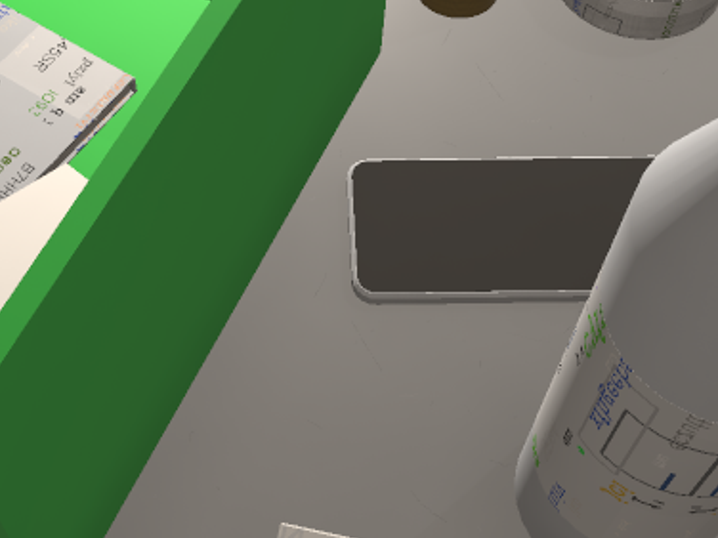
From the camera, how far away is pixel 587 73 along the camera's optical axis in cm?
59.5

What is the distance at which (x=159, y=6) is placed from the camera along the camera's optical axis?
600mm

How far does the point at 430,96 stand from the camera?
0.583m

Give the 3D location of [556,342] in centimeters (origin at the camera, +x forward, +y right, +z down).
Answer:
(52.0, 8.2, 3.0)

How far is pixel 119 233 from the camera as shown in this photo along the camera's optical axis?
14.15 inches

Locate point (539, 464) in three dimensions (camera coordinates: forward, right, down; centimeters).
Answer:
(44.2, 6.4, 6.9)

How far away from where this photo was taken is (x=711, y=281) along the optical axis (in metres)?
0.305

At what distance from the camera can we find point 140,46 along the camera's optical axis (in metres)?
0.586

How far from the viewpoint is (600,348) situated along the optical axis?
0.361 m

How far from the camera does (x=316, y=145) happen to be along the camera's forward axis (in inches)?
21.46
